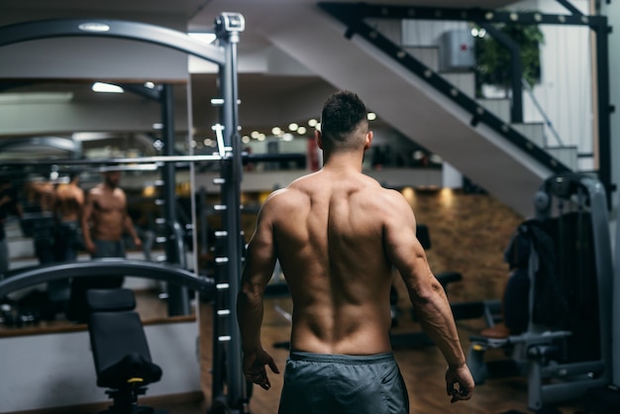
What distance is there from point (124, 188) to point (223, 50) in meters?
4.68

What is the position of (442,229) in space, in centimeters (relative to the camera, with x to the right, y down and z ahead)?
(160, 27, 959)

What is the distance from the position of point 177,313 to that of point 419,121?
2344mm

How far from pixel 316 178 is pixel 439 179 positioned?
24.5 feet

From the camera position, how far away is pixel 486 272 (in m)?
8.61

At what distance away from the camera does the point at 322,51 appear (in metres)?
5.89

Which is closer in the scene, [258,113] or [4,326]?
[4,326]

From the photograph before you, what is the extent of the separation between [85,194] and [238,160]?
3.70 m

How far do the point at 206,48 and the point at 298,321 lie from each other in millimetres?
1998

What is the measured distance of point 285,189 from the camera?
7.88 ft

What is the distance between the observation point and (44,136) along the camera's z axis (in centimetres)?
715

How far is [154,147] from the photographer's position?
19.1ft

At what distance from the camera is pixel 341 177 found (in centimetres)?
234

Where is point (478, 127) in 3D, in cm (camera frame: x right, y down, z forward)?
(121, -57, 567)

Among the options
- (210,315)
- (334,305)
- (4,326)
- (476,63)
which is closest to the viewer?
(334,305)

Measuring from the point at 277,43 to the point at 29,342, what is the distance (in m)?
2.96

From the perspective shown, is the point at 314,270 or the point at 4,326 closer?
the point at 314,270

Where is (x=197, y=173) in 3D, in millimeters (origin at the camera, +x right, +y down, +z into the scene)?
(-1653, -488, 11672)

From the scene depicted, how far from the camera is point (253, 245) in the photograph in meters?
2.39

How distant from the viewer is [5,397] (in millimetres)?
4613

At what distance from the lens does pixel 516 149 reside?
5.75 meters

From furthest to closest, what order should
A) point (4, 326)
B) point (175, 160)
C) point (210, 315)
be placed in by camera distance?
1. point (210, 315)
2. point (4, 326)
3. point (175, 160)

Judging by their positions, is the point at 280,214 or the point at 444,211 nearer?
the point at 280,214
